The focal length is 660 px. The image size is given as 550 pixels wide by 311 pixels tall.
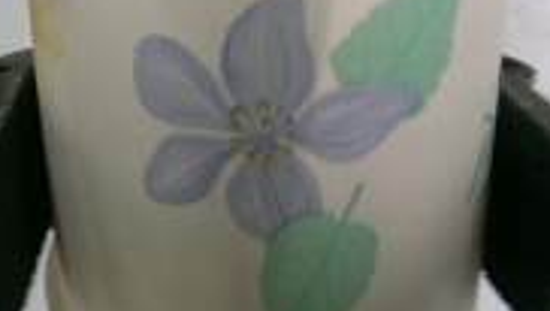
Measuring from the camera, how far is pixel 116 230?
3.15 inches

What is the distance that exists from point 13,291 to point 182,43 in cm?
3.8

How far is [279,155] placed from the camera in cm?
7.3

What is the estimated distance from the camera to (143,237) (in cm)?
7.9

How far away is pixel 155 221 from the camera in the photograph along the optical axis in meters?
0.077

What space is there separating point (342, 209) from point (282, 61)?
0.019m

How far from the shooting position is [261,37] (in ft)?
0.227

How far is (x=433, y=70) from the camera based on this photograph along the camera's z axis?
0.076 meters

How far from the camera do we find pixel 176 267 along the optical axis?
7.9 centimetres

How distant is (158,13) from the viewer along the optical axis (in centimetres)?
6.9

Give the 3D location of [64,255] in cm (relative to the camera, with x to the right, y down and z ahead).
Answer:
(-3.0, 1.4, 9.0)

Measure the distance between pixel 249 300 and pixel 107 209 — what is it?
0.067ft

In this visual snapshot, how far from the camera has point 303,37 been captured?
0.228ft

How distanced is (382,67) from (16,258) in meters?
0.050

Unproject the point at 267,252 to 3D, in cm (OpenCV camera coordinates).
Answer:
(-0.1, 1.1, 7.7)

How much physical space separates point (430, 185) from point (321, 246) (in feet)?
0.049

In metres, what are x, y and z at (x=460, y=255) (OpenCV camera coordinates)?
(0.024, 0.013, 0.089)

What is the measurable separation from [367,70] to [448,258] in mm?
29
